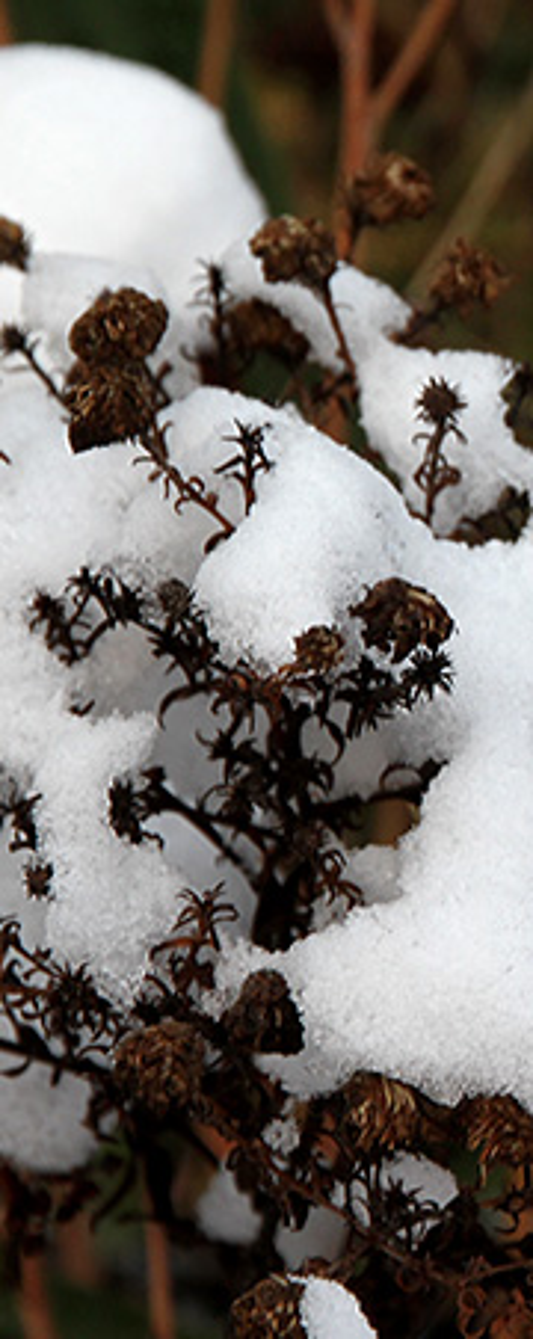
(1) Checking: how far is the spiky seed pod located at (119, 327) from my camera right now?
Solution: approximately 38.4 centimeters
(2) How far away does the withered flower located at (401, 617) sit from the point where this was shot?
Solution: approximately 35.0 centimeters
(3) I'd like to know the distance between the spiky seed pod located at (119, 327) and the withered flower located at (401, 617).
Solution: approximately 6.8 centimeters
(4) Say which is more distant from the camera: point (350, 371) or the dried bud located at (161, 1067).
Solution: point (350, 371)
